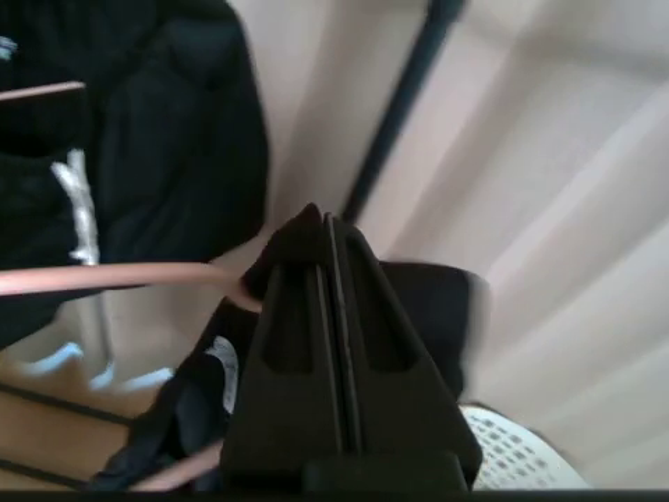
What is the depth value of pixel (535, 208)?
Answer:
58 cm
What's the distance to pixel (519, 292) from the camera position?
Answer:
71 cm
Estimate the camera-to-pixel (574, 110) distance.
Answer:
49 cm
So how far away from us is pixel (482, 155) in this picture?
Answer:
55 cm
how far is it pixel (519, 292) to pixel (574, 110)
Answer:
31 cm
